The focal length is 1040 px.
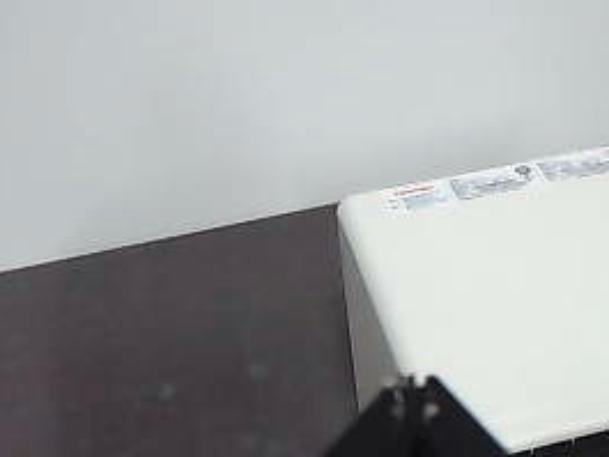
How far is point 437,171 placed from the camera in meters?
0.94

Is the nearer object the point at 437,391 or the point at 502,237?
the point at 437,391

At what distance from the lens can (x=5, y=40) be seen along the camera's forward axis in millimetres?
802

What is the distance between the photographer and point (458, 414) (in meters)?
0.12

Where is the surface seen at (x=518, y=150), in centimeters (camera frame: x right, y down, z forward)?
(19.6, -7.2, 94.1)

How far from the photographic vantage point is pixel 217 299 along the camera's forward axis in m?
0.85

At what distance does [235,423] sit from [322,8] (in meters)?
0.33

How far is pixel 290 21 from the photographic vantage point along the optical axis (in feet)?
2.73

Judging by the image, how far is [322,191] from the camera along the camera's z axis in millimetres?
931

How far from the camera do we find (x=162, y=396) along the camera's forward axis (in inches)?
30.05

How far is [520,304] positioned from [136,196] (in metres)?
0.49

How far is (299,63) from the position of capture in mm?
854

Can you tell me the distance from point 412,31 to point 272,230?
0.699 feet

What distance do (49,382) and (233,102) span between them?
0.855 feet

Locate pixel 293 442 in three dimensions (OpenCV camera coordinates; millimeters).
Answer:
(-7, 143, 708)

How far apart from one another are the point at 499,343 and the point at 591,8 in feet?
1.65

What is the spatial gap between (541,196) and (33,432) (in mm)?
403

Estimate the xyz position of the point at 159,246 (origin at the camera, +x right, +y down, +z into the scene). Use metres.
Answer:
(-0.124, 0.016, 0.920)

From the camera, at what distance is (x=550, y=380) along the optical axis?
436 mm
